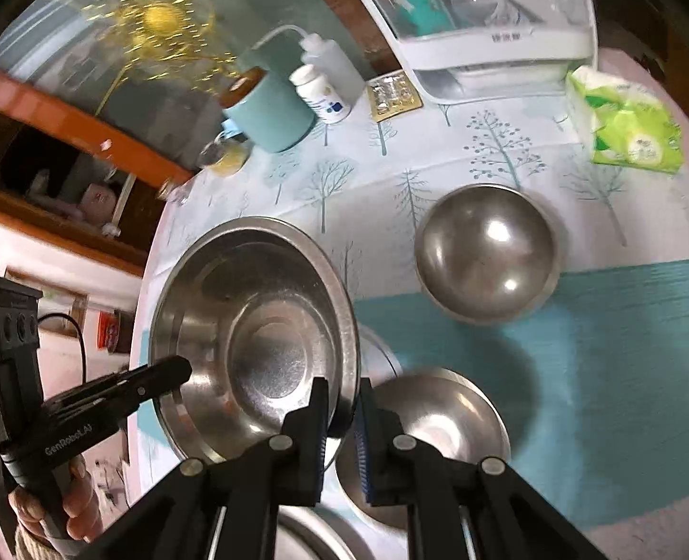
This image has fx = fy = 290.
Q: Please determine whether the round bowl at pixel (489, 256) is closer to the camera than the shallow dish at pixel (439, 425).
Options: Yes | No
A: No
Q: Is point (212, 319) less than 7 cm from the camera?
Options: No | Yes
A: No
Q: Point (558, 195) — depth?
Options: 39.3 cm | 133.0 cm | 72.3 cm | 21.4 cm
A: 21.4 cm
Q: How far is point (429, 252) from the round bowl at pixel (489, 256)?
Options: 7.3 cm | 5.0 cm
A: 5.0 cm
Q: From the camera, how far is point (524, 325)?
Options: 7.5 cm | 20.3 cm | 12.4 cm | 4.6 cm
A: 20.3 cm
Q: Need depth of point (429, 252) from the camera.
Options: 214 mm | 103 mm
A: 214 mm
